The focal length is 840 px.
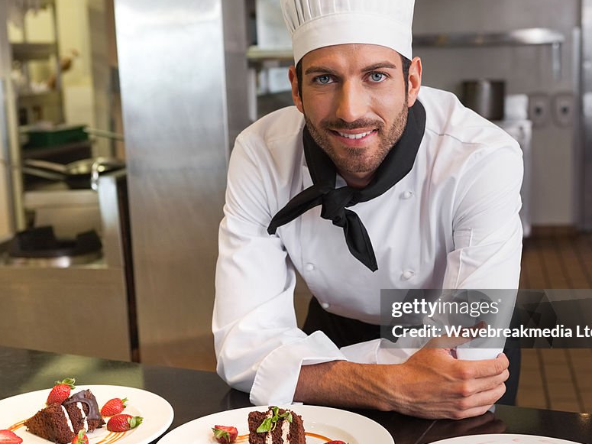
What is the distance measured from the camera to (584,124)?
689cm

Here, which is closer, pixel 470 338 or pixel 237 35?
pixel 470 338

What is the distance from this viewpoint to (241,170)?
193 cm

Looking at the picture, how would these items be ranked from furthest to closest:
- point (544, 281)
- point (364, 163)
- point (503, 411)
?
point (544, 281) → point (364, 163) → point (503, 411)

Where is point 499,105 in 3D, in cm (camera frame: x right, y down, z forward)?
(161, -91, 661)

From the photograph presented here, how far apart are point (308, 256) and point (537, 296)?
54 centimetres

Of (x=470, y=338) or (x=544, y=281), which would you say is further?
(x=544, y=281)

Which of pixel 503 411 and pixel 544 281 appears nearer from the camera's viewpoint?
pixel 503 411

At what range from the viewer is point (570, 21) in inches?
264

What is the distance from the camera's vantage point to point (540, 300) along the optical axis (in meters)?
1.63

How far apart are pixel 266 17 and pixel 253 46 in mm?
230

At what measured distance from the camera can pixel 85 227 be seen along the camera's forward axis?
3769 mm

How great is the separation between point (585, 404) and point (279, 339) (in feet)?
7.78

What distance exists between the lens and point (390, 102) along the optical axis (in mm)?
1685

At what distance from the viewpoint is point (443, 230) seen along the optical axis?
1.88 meters

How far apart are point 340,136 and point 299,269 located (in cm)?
40

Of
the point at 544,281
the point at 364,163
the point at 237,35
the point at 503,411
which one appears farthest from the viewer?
the point at 544,281

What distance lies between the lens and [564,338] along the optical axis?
166cm

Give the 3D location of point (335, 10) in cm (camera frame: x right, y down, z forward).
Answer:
(8, -42, 168)

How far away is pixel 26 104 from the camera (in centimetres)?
666

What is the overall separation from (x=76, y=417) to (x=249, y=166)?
75 centimetres

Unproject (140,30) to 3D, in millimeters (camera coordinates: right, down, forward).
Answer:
(-593, -733, 3226)

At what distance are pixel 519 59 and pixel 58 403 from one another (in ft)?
19.8
